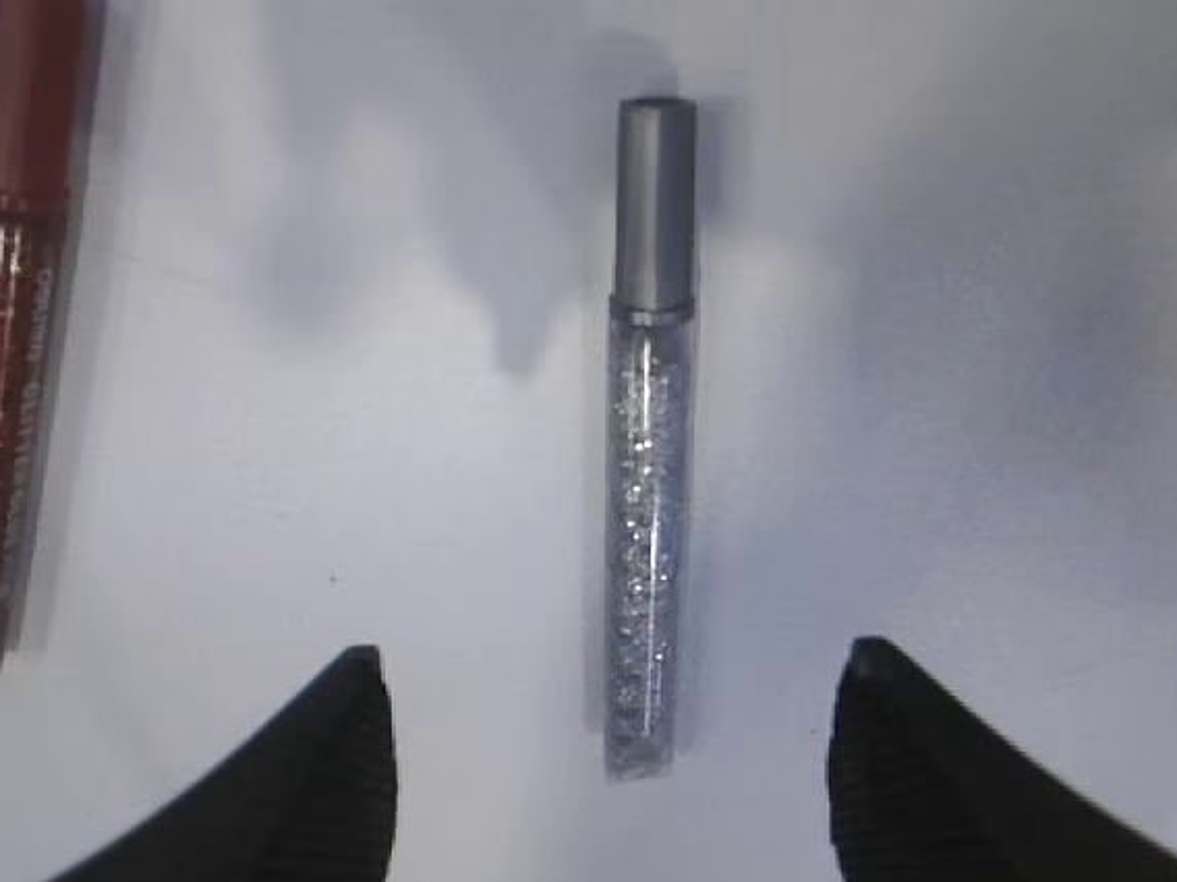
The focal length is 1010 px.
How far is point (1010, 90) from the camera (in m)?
0.154
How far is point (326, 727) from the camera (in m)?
0.096
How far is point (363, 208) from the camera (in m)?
0.163
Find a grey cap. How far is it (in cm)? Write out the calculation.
Position in the image: (655, 150)
Endpoints: (653, 310), (659, 98)
Span in the image = √((659 - 653)² + (310 - 98)²) = 212 px
Physical span ≈ 3.1 cm
Depth = focal length × physical span / span in the image = 1010 × 3.1 / 212 = 14.8 cm
